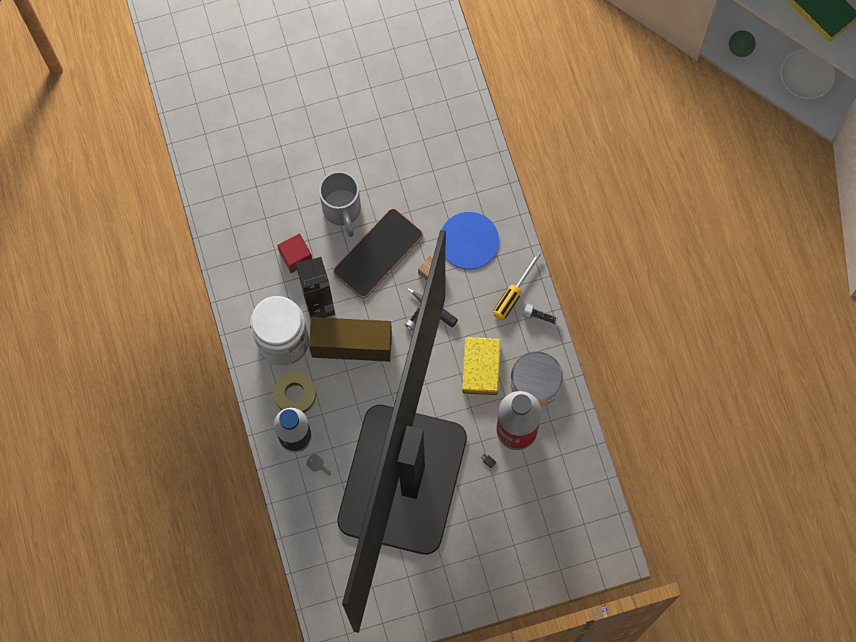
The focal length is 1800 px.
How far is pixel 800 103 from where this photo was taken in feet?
12.477

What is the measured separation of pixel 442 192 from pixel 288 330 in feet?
1.276

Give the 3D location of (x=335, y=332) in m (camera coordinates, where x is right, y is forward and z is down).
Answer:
(-0.148, 2.888, 0.019)

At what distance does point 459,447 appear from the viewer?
2898 millimetres

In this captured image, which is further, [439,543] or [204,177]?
[204,177]

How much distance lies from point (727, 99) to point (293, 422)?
1473mm

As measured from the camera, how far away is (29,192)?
12.374ft

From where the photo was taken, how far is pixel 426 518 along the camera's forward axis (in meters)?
2.866

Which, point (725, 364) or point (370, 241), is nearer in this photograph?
point (370, 241)

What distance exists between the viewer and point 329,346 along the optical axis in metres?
2.882

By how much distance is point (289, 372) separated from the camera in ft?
9.597

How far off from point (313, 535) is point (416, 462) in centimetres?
31.0

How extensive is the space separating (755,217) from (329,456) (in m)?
1.266

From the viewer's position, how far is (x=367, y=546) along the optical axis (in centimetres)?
246.2

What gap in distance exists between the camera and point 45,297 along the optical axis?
12.164 feet

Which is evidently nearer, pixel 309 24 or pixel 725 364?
pixel 309 24

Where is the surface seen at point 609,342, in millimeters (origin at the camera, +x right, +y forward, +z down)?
(370, 3673, 43)

